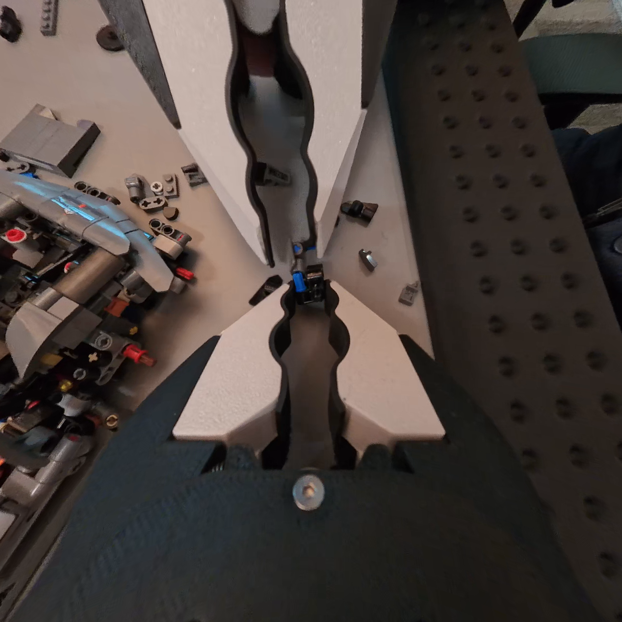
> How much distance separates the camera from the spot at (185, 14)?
Approximately 8.1 centimeters.
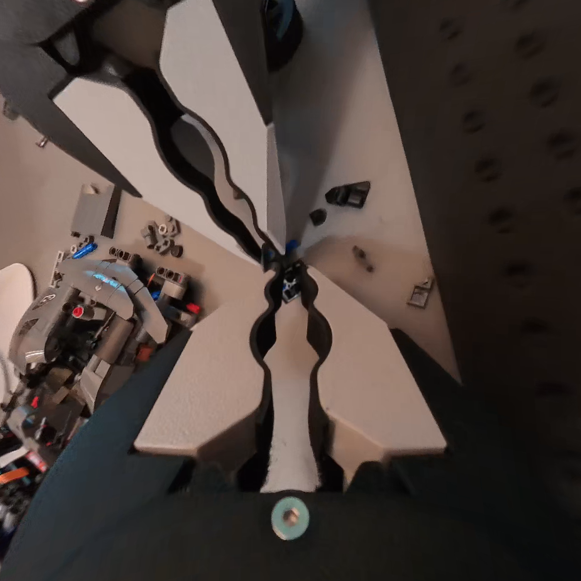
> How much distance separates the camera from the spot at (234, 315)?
Approximately 10.0 centimeters.
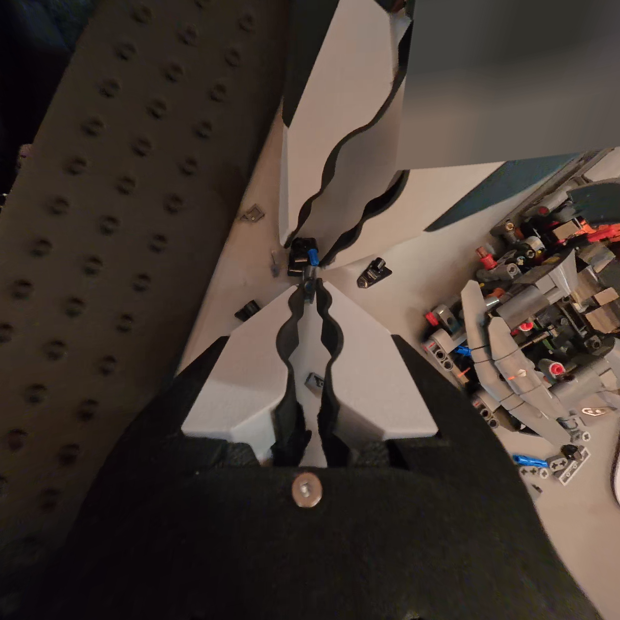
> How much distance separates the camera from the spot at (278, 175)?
Approximately 16.5 centimeters.
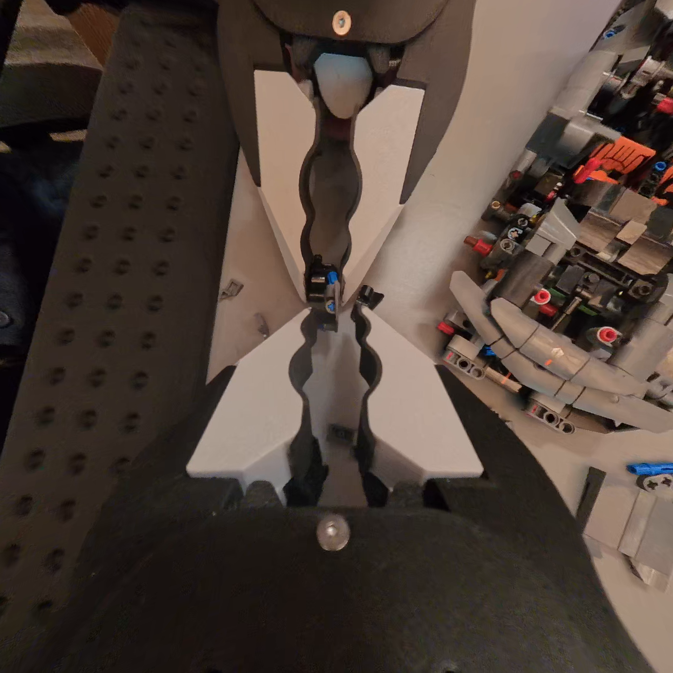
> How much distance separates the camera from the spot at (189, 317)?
Approximately 16.5 centimeters.
